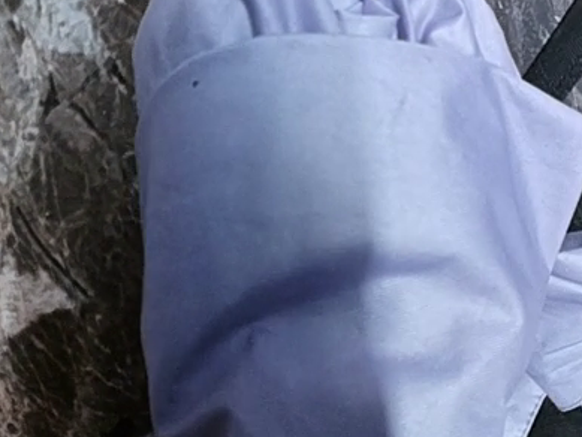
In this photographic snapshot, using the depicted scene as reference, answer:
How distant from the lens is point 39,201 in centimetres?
8.8

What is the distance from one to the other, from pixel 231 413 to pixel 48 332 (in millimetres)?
46

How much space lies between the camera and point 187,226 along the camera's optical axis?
6.8 cm

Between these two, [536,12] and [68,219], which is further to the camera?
[536,12]

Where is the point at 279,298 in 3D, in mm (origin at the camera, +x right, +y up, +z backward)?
(-2, -10, -62)

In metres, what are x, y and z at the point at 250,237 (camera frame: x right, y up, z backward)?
(-0.005, -0.002, -0.063)

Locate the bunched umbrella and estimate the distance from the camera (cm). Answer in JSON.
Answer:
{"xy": [334, 244], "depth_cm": 5.9}

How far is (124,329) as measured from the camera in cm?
9.8

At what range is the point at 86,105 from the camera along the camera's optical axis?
9.3cm

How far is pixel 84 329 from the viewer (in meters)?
0.093

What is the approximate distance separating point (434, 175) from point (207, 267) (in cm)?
3.1

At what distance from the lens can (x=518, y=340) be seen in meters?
0.062

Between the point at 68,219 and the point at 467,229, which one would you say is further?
the point at 68,219

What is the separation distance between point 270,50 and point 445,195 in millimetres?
28

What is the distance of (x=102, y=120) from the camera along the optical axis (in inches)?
3.75

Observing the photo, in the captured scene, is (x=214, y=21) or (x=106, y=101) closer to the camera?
(x=214, y=21)

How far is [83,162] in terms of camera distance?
3.66 inches
